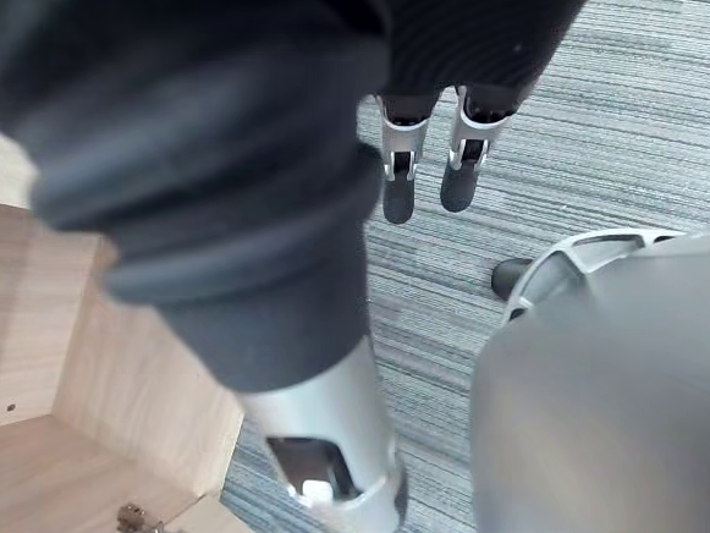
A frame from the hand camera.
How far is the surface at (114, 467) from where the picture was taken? 56.7 centimetres
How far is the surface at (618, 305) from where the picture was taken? 15.7 centimetres
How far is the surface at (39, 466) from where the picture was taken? 51.8 centimetres
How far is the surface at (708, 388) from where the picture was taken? 10.3 centimetres
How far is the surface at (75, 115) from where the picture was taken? 4.0 centimetres
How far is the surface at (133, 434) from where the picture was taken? 61.1 centimetres
